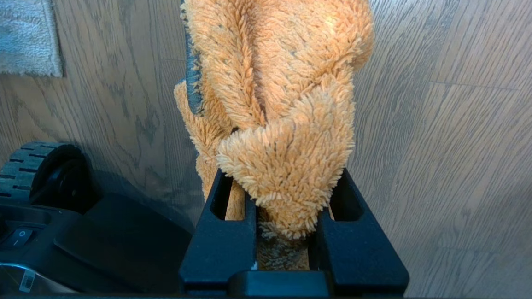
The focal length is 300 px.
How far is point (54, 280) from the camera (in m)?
0.28
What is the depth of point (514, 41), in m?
0.34
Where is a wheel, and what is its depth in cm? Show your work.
Position in the image: (31, 164)
Endpoints: (19, 148), (45, 184)
Size in the image = √((45 − 19)² + (184 − 148)²) = 44 px
Physical size ≈ 6.2 cm
Depth = focal length × physical size ÷ size in the image = 300 × 6.2 ÷ 44 = 42.3 cm
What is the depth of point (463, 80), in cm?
36.1
